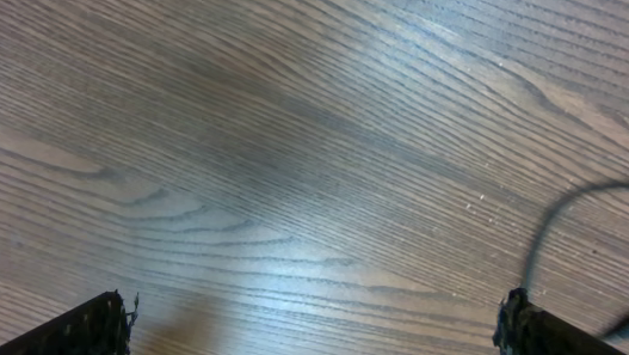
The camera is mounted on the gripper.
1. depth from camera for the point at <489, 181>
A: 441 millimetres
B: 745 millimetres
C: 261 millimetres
C
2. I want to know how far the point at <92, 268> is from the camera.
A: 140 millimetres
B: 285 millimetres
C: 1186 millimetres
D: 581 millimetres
B
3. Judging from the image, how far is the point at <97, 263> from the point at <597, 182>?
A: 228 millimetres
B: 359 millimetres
B
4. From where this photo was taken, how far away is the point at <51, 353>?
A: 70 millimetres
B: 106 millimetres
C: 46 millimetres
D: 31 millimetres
A
